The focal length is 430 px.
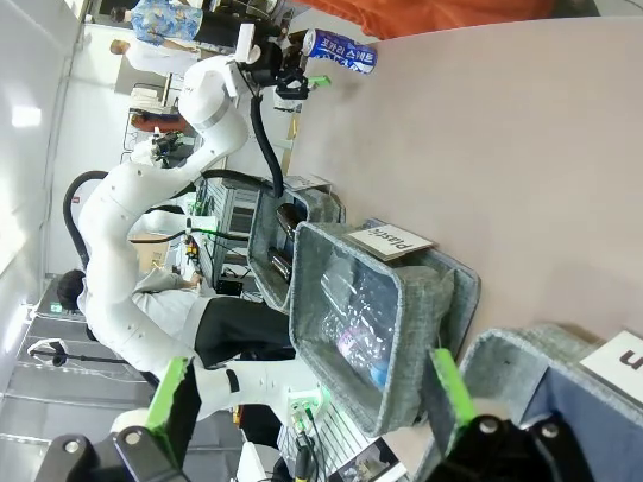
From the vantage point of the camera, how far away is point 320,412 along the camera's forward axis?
1025 mm

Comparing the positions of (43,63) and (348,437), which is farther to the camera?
(43,63)

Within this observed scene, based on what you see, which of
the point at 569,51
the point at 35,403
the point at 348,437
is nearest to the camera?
the point at 569,51

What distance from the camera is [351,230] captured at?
62.4 centimetres

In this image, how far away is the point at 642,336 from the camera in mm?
281

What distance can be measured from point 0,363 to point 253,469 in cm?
372.4

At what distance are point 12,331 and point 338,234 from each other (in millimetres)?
4654

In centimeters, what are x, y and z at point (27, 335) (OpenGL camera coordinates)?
(-339.7, -110.3, -405.7)

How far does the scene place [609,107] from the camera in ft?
1.074

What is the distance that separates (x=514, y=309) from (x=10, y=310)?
15.593 feet

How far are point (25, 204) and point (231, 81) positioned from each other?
4.391 m

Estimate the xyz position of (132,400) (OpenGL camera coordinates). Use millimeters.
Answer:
(-1987, -1698, -4001)

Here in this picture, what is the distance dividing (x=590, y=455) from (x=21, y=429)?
4.165 meters

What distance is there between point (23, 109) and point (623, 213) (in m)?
4.633

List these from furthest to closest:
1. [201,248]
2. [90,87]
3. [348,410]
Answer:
1. [90,87]
2. [201,248]
3. [348,410]

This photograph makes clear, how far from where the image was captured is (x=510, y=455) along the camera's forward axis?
0.093 meters

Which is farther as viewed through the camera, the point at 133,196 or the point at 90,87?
the point at 90,87

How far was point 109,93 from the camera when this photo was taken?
192.01 inches

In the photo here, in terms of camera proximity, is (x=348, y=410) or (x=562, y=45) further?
(x=348, y=410)

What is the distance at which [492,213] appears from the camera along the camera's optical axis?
18.28 inches

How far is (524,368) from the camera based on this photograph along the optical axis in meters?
0.380

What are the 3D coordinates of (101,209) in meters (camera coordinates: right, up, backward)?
(-0.424, 0.062, -0.751)

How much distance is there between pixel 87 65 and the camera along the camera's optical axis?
4657 mm
